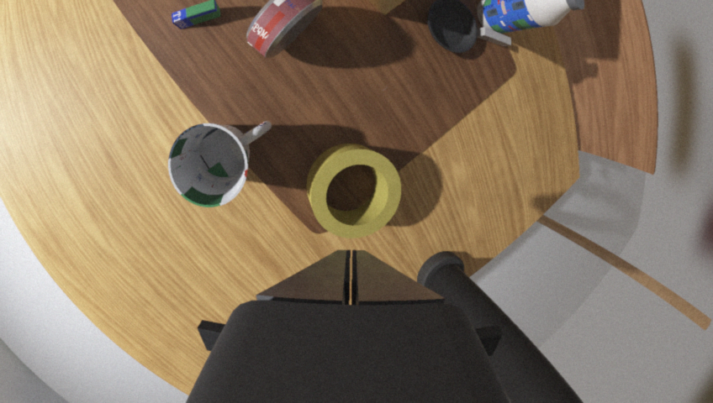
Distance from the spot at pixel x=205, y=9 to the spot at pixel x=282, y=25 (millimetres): 110
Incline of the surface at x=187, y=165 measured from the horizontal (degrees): 85
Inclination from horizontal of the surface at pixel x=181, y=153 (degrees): 85
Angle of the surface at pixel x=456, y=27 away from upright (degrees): 90
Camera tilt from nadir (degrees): 26
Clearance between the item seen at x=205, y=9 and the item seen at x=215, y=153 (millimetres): 131
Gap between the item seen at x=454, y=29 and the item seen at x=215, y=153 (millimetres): 237
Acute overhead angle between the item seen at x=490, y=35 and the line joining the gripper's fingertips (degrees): 1
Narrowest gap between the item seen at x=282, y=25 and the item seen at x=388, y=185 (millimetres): 129
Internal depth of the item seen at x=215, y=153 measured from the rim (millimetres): 80
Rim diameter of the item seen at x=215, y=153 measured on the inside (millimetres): 76
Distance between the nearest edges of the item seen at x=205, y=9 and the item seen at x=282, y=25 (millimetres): 57
